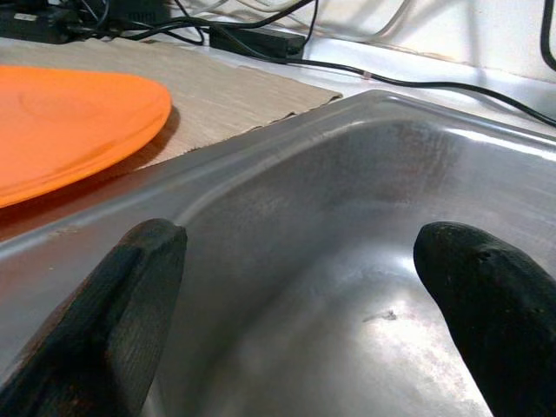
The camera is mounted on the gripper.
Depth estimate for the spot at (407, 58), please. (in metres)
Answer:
0.422 m
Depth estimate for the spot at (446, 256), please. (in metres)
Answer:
0.085 m
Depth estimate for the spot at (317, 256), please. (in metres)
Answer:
0.321 m
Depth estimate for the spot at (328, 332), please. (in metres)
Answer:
0.319 m
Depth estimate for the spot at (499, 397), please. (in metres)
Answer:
0.070 m
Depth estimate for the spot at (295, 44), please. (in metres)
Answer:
0.464 m
